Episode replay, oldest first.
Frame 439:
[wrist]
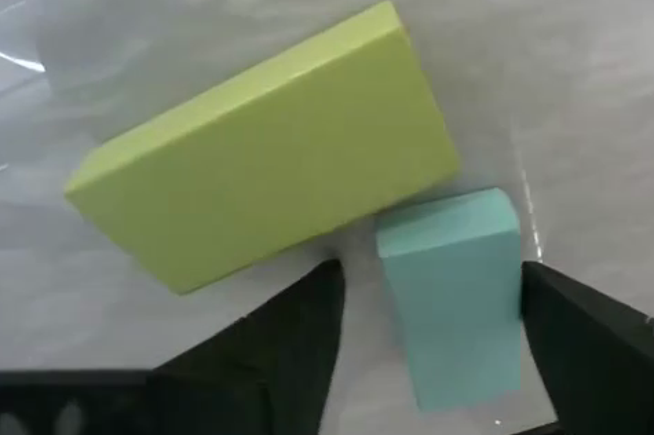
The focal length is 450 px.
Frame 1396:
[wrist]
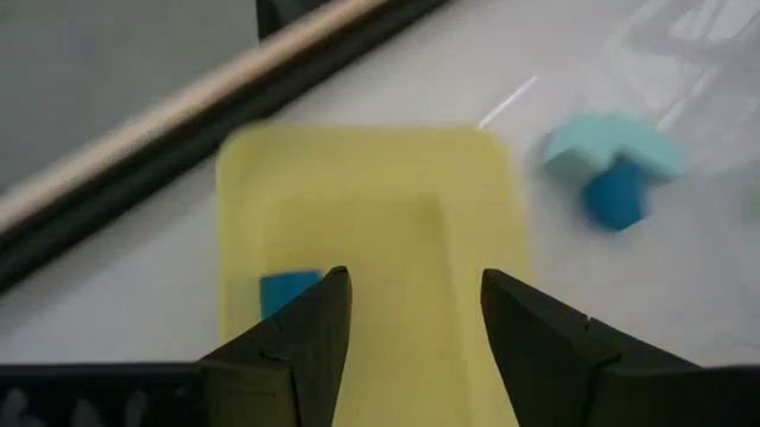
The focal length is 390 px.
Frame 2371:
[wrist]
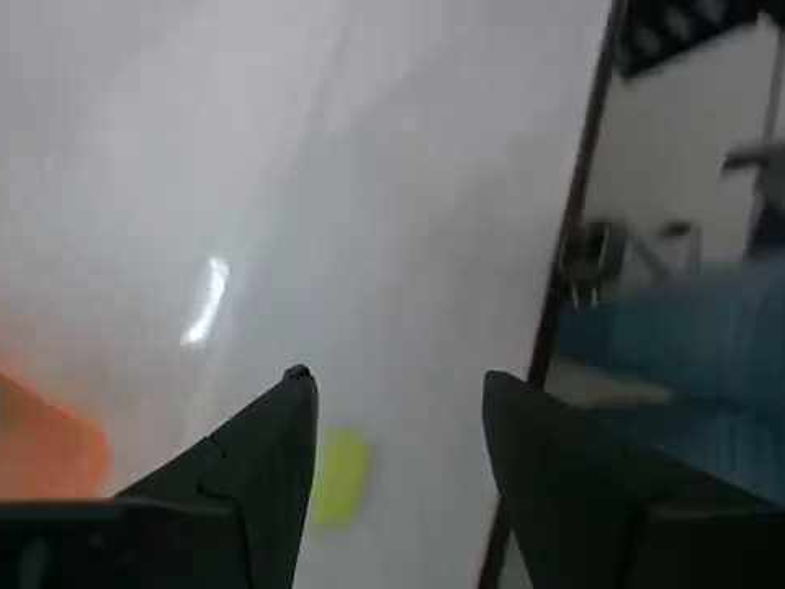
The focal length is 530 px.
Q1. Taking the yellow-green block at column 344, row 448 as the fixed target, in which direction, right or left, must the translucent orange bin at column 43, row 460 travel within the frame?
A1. Right

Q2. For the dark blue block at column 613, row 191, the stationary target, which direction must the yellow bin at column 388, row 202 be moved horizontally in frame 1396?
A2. Right

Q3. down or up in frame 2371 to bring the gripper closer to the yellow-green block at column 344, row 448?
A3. Down

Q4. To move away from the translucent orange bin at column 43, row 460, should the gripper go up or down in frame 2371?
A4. Up

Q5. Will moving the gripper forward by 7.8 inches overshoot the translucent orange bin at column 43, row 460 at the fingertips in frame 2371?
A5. Yes

